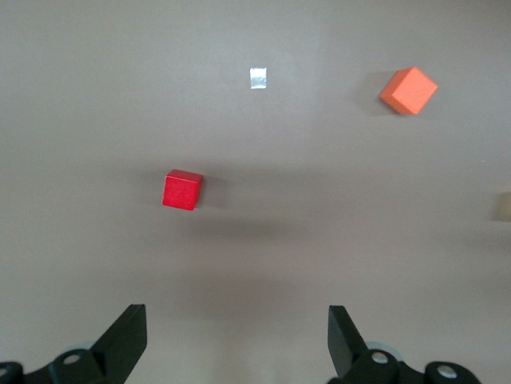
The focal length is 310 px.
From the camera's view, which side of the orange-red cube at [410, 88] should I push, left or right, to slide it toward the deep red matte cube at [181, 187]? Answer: right
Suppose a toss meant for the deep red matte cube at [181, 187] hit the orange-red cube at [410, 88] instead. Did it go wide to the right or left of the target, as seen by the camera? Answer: right
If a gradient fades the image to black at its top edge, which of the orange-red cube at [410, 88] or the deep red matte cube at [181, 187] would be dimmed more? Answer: the orange-red cube
